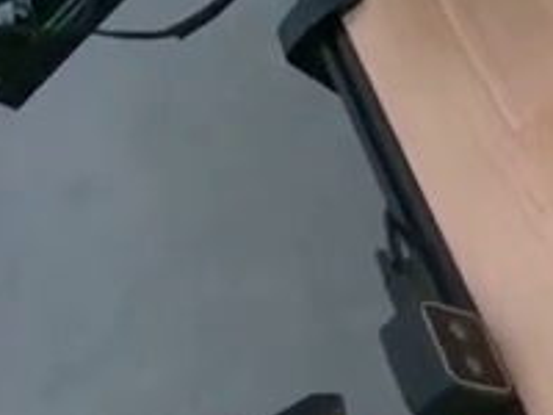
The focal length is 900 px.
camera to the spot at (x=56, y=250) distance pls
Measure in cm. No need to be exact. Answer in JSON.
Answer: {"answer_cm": 234}
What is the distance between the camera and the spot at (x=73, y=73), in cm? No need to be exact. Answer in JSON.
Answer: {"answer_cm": 258}
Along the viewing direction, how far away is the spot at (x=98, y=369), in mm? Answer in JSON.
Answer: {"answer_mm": 2076}
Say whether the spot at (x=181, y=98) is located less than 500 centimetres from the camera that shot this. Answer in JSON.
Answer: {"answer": true}
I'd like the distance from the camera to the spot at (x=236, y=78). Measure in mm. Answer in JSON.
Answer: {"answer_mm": 2092}
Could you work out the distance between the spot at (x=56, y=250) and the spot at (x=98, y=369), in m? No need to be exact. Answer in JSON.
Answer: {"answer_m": 0.39}
